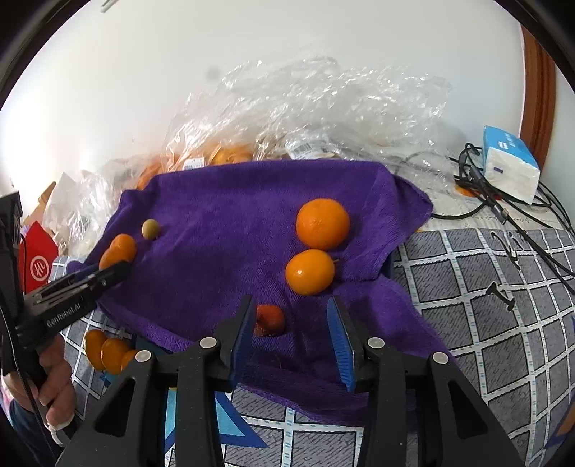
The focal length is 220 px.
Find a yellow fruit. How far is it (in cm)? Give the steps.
Location: (310, 271)
Endpoints: (287, 283), (333, 262)
Span in pixels = √((333 − 287)² + (283 − 262)²) = 51 px
True span ≈ 3.3 cm
Depth = focal length × true span ÷ span in pixels = 220 × 3.3 ÷ 51 = 14.2 cm
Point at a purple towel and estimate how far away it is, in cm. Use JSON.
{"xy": [228, 240], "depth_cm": 20.6}
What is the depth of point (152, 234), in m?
0.23
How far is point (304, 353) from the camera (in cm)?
12.5
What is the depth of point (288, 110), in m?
0.27
